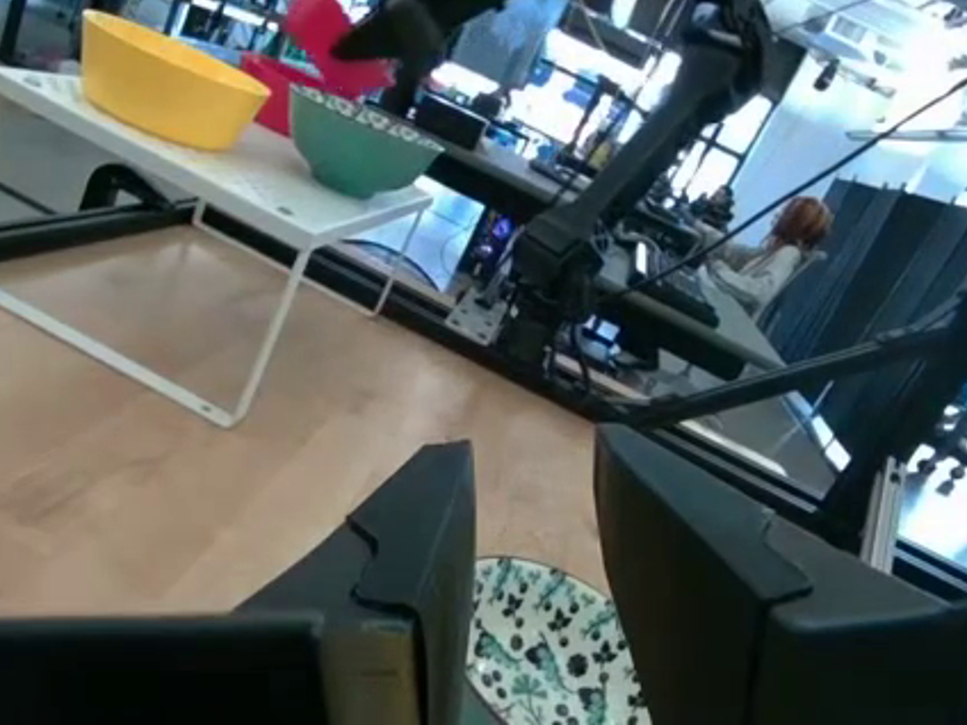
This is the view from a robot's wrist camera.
If the image centre were the origin and the x-axis pointed right, would the yellow bowl seen at column 160, row 85's x value be positive or negative? Answer in JSON. Answer: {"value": "negative"}
Measuring sideways from the yellow bowl seen at column 160, row 85, which edge of the frame, right or left, could a ruler reach in the shortest distance? Answer in JSON. Answer: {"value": "left"}
